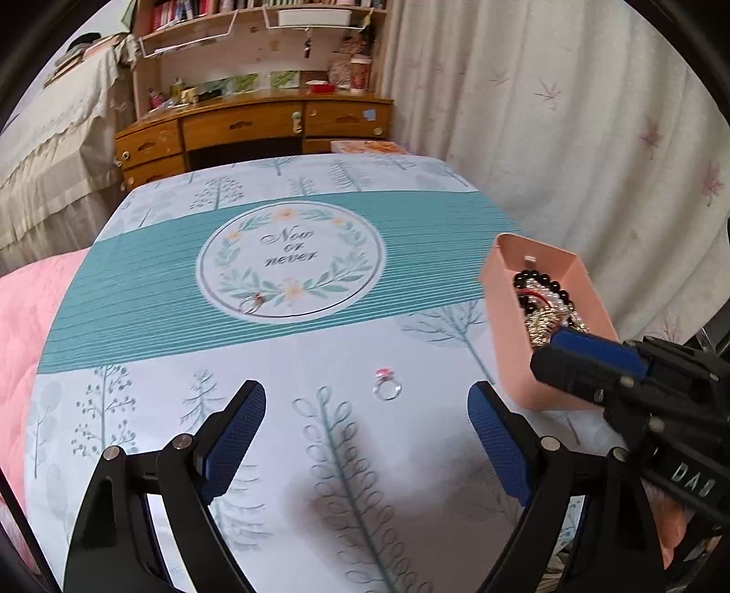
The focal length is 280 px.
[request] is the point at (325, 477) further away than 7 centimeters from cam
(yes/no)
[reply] yes
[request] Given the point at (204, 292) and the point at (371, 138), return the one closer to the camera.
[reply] point at (204, 292)
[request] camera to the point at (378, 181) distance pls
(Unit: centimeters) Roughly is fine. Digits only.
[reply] 42
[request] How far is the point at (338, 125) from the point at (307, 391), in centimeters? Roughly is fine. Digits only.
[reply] 107
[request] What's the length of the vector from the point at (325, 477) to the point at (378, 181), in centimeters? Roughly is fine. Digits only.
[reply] 41
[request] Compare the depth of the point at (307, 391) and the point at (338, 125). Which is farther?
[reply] point at (338, 125)
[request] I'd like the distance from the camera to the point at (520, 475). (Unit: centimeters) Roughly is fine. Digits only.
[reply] 6
